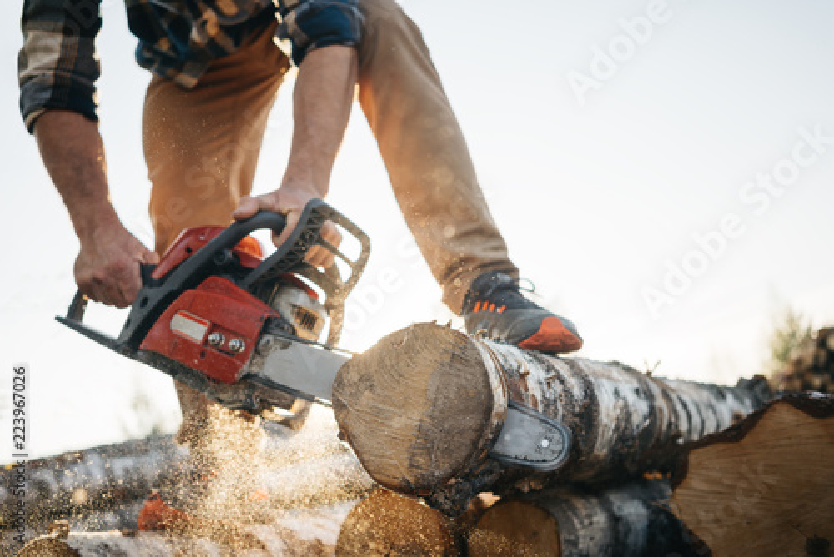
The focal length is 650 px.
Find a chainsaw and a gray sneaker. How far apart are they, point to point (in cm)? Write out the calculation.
Chainsaw: at (267, 326), depth ~ 111.5 cm
Gray sneaker: at (516, 317), depth ~ 113.2 cm
Difference in the image plane ~ 43.0 cm
Depth difference = 113.2 - 111.5 = 1.7 cm
Distance = sqrt(difference in the image plane**2 + depth difference**2) = sqrt(43.0**2 + 1.7**2) = 43.0 cm
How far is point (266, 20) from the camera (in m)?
1.622
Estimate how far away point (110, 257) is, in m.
1.226
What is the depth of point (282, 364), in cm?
108.8
